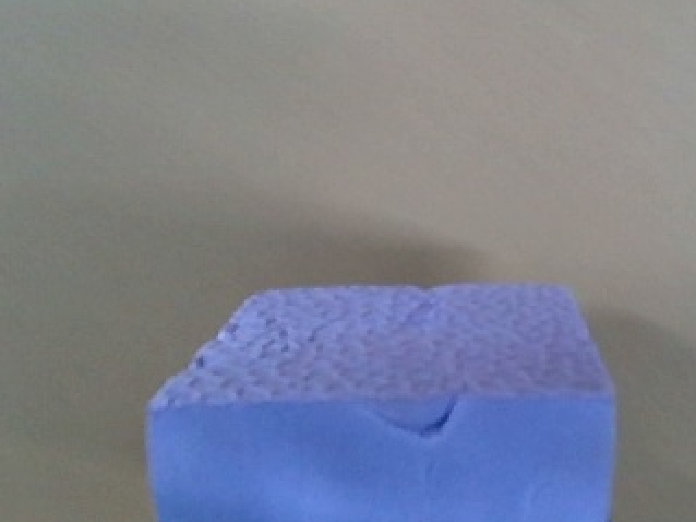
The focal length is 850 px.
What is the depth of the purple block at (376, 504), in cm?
10.9
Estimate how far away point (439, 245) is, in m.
0.196
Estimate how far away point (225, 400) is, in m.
0.105
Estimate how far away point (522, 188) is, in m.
0.194
